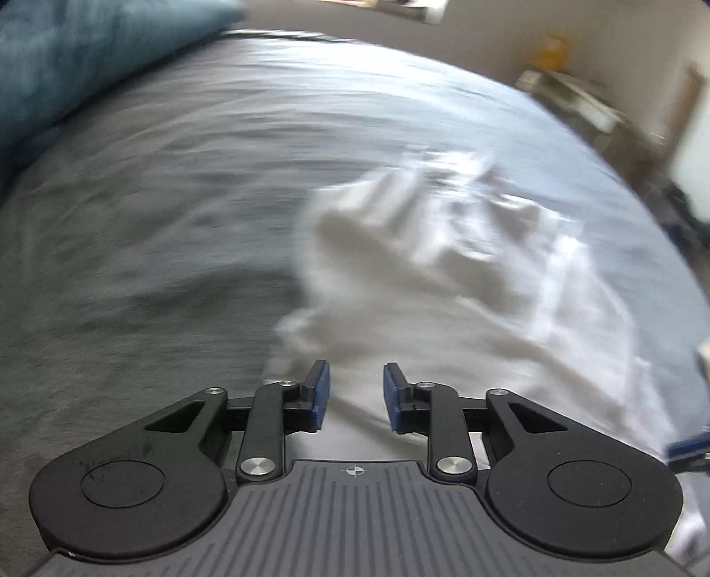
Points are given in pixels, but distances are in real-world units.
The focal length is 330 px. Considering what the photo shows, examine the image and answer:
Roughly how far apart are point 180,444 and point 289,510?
0.033m

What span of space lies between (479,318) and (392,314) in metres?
0.074

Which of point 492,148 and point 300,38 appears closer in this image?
point 492,148

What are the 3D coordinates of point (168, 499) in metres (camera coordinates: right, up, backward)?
(-0.034, -0.038, -0.044)

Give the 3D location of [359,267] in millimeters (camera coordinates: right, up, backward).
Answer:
(5, 17, -259)

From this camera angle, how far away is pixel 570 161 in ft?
1.992

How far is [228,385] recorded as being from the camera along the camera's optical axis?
0.593ft

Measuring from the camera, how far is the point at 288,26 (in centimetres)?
127.4

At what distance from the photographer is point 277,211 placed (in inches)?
11.06

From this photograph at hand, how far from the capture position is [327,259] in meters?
0.258

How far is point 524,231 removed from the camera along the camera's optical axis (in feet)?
1.148

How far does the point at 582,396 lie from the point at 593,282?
17.1 centimetres

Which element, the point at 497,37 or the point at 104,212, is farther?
the point at 497,37

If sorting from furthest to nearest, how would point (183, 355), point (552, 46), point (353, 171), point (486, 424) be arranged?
point (552, 46)
point (353, 171)
point (183, 355)
point (486, 424)

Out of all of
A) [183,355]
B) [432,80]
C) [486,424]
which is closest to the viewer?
[486,424]

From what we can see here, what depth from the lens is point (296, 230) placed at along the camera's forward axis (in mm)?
270

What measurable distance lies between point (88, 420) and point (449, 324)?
26.0cm

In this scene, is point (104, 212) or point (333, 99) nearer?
point (104, 212)

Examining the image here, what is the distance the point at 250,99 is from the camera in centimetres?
42.5

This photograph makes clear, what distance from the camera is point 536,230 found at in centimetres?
36.1

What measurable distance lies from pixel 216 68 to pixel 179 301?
55.9 centimetres

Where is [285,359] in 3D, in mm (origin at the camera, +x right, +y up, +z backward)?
(-42, -43, -200)

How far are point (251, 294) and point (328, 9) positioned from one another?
176.8 centimetres
